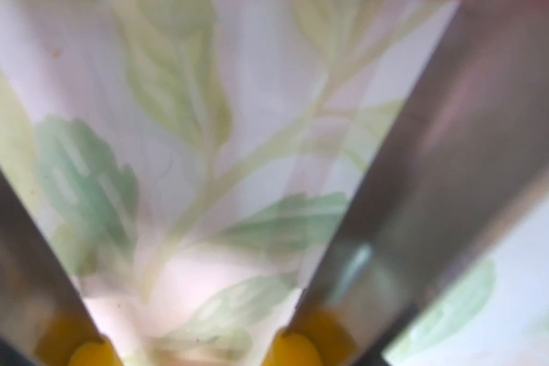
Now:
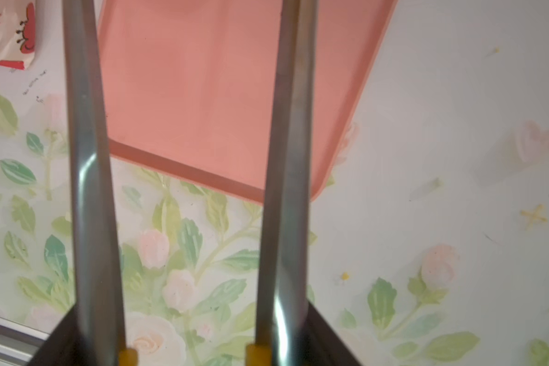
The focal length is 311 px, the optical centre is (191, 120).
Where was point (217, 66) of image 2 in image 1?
out of view
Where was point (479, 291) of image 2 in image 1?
out of view
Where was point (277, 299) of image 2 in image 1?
moved
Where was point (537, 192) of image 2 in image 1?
out of view
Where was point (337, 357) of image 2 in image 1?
on the gripper
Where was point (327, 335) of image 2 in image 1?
on the gripper
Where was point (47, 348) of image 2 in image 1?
on the gripper
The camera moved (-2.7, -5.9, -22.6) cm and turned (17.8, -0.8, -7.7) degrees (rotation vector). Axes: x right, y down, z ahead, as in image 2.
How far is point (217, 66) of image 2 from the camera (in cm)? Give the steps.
Same point in image 1: out of view, so can't triangulate
Depth by eye ≈ 25.5 cm
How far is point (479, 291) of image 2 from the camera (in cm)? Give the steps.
Same point in image 1: out of view, so can't triangulate
Depth by eye ≈ 29.7 cm
